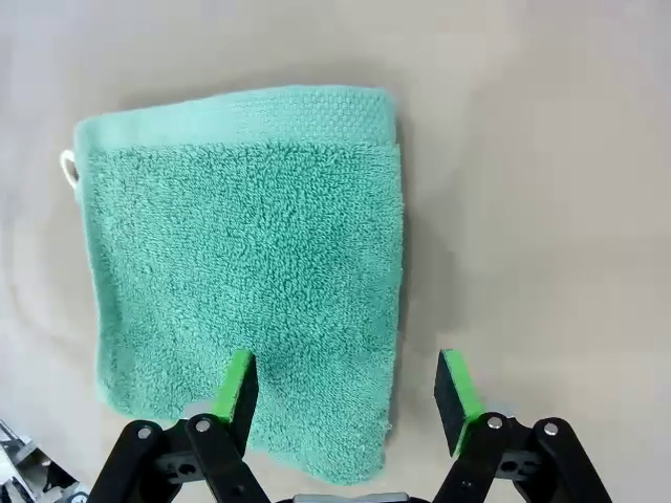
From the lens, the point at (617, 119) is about 11.2 centimeters away.
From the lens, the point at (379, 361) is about 14.5 centimeters away.
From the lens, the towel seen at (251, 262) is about 14.4 centimeters away.
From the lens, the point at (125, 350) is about 17.4 centimeters away.
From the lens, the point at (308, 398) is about 15.2 centimeters away.
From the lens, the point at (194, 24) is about 15.0 centimeters away.
